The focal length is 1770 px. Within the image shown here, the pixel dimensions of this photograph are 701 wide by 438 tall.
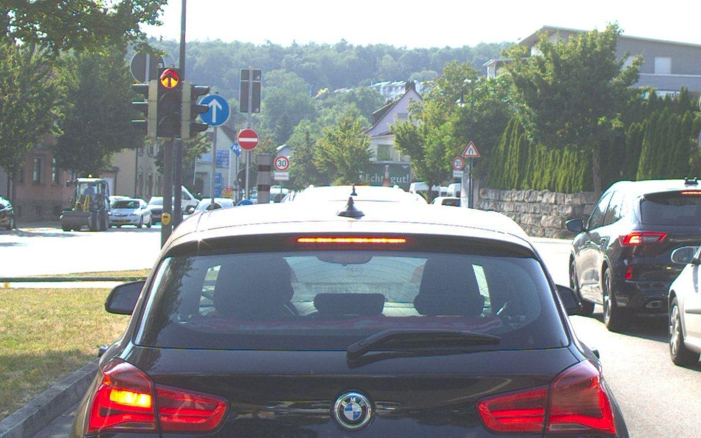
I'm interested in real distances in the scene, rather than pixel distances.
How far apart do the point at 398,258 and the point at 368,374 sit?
1.89 feet

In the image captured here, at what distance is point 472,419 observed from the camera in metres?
4.90

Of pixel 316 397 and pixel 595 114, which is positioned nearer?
pixel 316 397

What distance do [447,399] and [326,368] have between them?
1.18 ft

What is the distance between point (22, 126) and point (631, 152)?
2722cm

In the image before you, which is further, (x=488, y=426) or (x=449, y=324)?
(x=449, y=324)

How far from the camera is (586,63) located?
200ft

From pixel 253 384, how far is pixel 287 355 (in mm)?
126

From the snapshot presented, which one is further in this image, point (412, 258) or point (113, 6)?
point (113, 6)

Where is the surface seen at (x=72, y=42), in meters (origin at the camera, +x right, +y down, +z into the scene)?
(-2.79, -1.76, 17.73)

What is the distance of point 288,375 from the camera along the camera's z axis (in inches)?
192

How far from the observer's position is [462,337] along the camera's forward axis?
5.44 metres

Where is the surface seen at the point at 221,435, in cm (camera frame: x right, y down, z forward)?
(-36, 60, 491)

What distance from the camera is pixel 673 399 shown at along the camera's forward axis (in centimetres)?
1288

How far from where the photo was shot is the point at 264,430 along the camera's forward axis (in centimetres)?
492

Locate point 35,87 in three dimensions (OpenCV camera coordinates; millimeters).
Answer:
(-13650, -5681, 76547)

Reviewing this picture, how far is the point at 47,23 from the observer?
55.8 feet

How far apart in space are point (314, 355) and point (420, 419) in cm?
36

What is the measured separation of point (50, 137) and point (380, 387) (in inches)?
2988

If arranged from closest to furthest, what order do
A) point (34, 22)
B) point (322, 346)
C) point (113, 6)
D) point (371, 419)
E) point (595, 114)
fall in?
point (371, 419), point (322, 346), point (34, 22), point (113, 6), point (595, 114)

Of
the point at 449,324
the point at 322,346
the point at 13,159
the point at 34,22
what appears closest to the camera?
the point at 322,346

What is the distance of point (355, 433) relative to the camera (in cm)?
481

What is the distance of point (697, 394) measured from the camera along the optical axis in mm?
13237
